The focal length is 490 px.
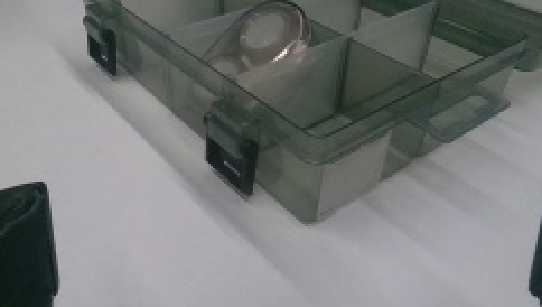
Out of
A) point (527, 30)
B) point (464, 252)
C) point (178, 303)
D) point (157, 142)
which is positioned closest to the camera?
point (178, 303)

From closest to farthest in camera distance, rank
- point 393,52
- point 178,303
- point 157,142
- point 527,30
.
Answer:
point 178,303
point 157,142
point 393,52
point 527,30

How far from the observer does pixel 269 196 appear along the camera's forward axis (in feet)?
0.635

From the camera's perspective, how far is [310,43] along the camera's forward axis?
0.742 ft

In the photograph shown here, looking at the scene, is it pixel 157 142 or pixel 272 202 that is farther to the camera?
pixel 157 142

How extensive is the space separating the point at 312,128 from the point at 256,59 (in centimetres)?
4.2

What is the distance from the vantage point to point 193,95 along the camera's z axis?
0.684 feet

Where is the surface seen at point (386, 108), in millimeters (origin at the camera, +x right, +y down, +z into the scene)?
(39, -15, 169)

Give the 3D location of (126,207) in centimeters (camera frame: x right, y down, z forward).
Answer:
(-5.6, 2.1, 18.6)

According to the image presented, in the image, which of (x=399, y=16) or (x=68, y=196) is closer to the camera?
(x=68, y=196)

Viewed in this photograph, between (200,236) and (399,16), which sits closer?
(200,236)

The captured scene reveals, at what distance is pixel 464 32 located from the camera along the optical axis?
0.792ft

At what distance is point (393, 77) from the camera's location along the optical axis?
0.203m

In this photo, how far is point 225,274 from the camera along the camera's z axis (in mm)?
163

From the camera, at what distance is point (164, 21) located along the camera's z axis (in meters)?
0.261

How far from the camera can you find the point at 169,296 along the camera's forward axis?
0.155m

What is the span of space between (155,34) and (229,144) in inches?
2.72

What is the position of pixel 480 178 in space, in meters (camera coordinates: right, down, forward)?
(0.088, 0.011, 0.209)

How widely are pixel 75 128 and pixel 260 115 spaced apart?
0.104 meters

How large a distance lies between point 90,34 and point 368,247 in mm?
181

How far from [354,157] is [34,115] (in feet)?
0.516

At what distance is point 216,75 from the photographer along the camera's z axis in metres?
0.185

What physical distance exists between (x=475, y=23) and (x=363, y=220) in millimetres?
117
